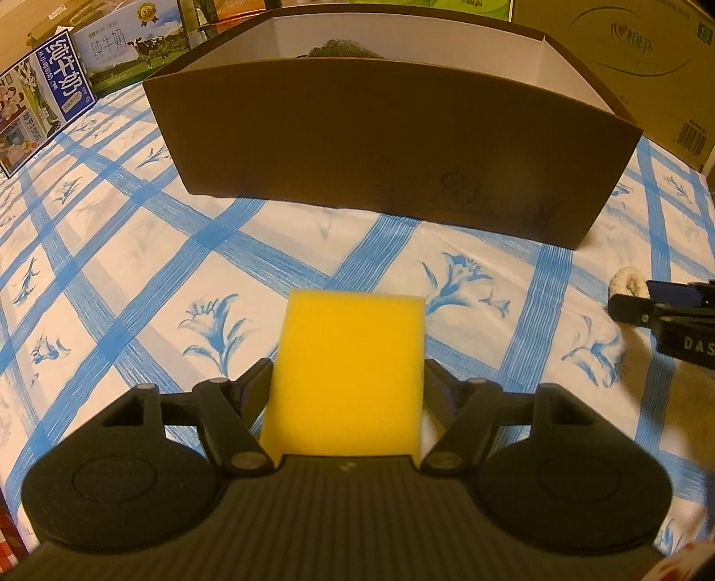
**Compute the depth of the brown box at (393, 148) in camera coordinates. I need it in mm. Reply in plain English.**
Looking through the camera, the brown box at (393, 148) is about 193 mm away.

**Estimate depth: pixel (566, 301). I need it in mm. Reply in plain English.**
The image puts pixel (566, 301) at a depth of 193 mm.

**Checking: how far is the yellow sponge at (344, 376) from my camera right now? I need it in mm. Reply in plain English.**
The distance between the lens and the yellow sponge at (344, 376) is 139 mm.

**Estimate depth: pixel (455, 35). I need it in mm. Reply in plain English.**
From the viewpoint of this photo, pixel (455, 35) is 290 mm away.

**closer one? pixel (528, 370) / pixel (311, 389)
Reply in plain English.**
Of pixel (528, 370) and pixel (311, 389), nearest the camera position is pixel (311, 389).

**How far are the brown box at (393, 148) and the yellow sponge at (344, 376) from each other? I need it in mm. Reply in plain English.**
The brown box at (393, 148) and the yellow sponge at (344, 376) are 138 mm apart.

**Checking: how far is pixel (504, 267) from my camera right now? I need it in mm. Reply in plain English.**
The scene depth at pixel (504, 267) is 211 mm.

